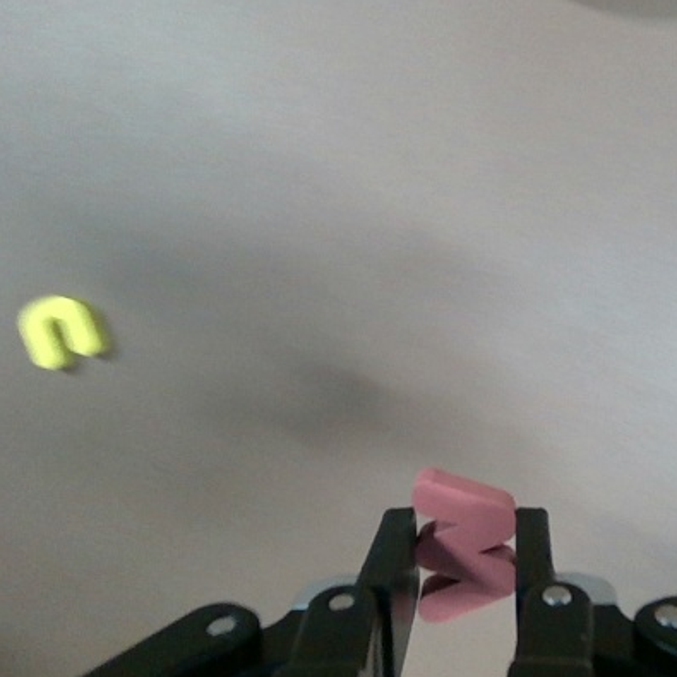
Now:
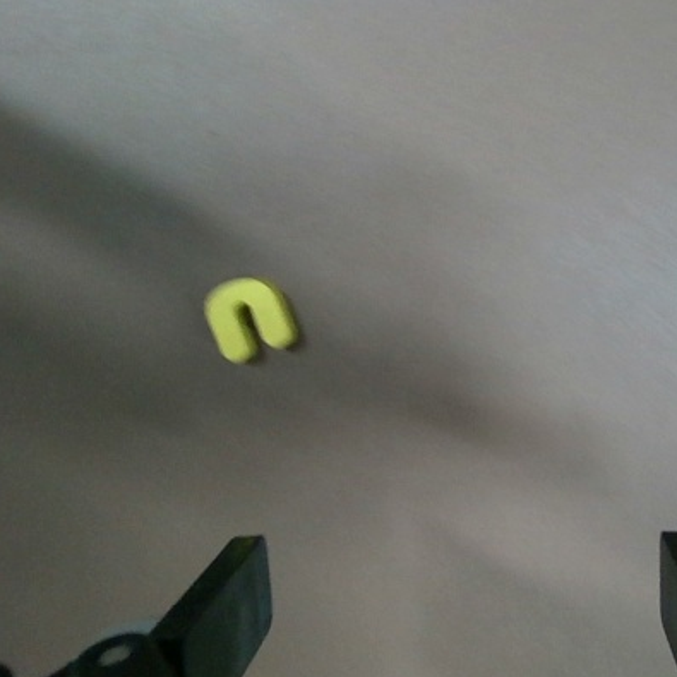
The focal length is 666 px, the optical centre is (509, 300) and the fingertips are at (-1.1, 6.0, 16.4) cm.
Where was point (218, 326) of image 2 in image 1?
[29, 338]
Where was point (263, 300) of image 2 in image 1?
[74, 315]
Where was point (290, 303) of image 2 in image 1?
[102, 318]
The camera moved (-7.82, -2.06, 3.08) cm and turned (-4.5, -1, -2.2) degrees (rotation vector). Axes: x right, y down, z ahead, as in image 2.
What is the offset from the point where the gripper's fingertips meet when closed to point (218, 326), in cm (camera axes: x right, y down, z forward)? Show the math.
Same point in image 1: (29, 338)
Lens distortion: small
Without the rotation = (29, 338) rotated by (4.5, 1, 2.2) degrees = (46, 268)
Shift in x = 46 - 218 = -172 px
Pixels from centre = 46 - 509 = -463 px
Depth = (focal length × move right - pixels from centre × move ahead) / shift = (666 × (-7.82) - (-463) × 3.08) / (-172) = (-5208.12 - (-1426.04)) / (-172) = -3782.08 / (-172) = 22.0 cm
Right of the camera = (x - centre x) × depth / focal length = (218 - 509) × 22.0 / 666 = -9.6 cm
Down from the camera = (y - centre y) × depth / focal length = (326 - 300) × 22.0 / 666 = 0.9 cm
From the fingertips = (right, down, depth) - fingertips = (-9.6, 0.9, 22.0) - (-1.1, 6.0, 16.4) = (-8.5, -5.1, 5.6) cm
Between the fingers? no
